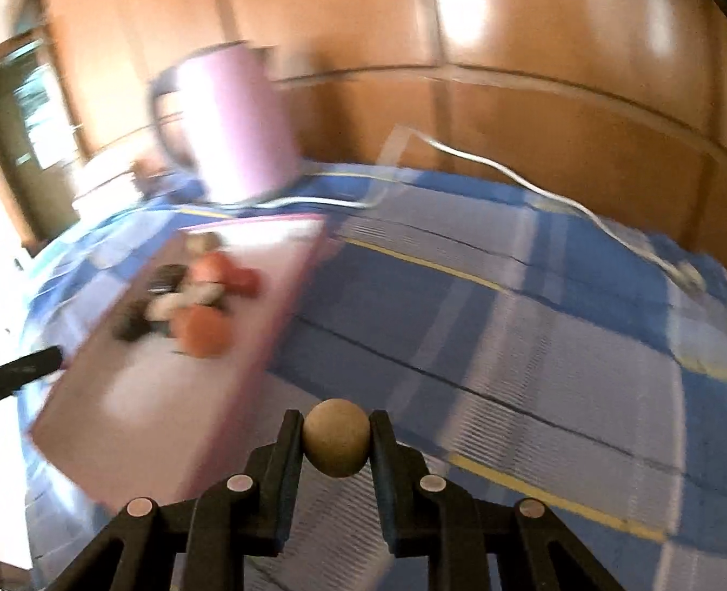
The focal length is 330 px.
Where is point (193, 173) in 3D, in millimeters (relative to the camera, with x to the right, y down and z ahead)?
(-250, -191, 429)

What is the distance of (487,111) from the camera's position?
37.4 centimetres

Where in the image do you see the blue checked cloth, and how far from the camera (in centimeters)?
[532, 332], 22.6 centimeters

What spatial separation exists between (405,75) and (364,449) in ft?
1.564

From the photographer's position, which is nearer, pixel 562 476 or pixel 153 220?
pixel 562 476

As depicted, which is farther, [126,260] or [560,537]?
[126,260]

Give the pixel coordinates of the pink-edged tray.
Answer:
(256, 332)

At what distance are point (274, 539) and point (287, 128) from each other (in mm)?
469

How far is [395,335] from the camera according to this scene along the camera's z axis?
23.6 centimetres

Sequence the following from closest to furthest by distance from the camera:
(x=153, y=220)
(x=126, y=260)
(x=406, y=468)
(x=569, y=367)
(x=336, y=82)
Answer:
(x=406, y=468)
(x=569, y=367)
(x=126, y=260)
(x=336, y=82)
(x=153, y=220)

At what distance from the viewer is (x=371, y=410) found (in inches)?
7.54

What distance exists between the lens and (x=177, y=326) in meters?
0.212

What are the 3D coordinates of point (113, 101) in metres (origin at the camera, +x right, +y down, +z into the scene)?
(-0.798, -0.682, 0.727)

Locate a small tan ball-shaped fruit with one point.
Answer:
(335,444)

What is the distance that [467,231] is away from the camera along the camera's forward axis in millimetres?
330

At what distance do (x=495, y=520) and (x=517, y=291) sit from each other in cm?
22.7

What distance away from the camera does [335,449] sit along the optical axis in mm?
97

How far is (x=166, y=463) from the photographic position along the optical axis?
0.161 metres

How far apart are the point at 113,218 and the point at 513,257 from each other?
79.8 centimetres

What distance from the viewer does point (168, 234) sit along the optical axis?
1.416ft
